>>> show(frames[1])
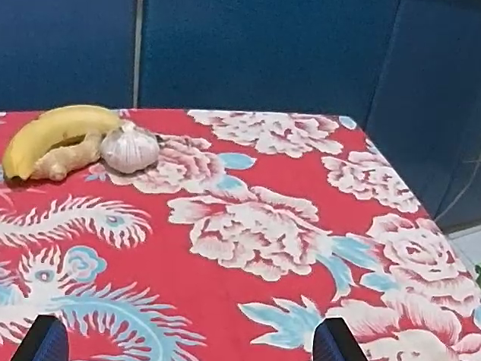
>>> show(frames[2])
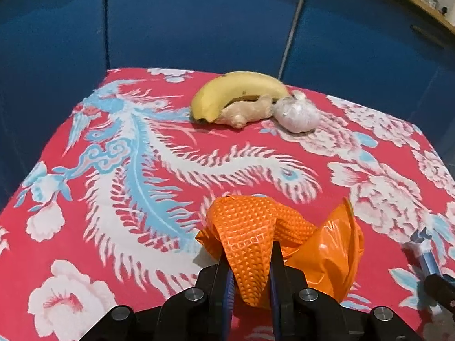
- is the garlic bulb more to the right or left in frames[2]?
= right
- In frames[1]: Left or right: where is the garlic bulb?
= left
